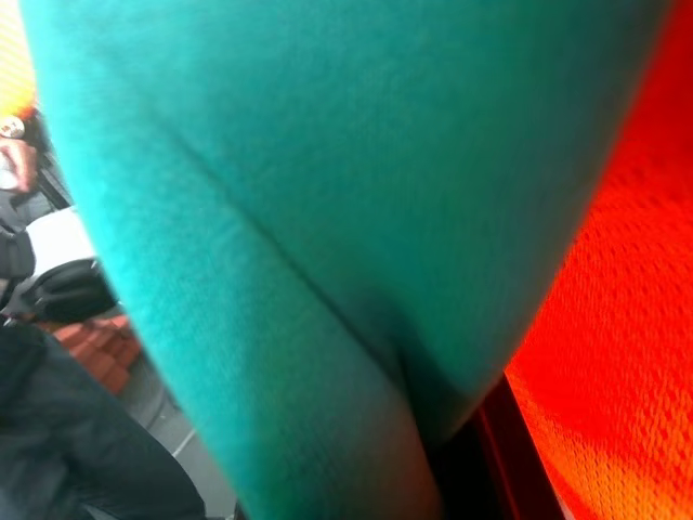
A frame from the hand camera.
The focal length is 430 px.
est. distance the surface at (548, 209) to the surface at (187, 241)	47 millimetres.
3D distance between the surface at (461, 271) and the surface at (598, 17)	35 millimetres.
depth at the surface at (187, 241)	51 millimetres.
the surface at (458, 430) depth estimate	63 millimetres.
